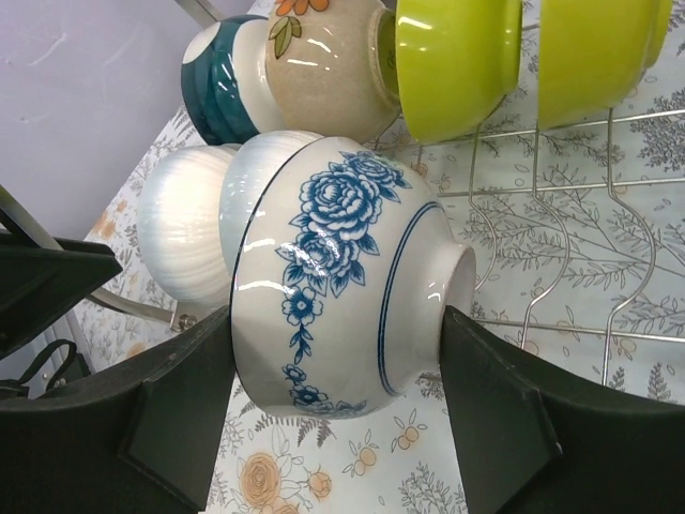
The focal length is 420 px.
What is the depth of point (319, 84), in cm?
26.0
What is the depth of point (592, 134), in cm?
28.5
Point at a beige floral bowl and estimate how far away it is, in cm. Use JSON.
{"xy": [332, 77], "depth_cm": 25.8}
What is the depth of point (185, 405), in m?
0.10
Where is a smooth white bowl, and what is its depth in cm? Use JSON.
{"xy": [179, 241], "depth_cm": 25.6}
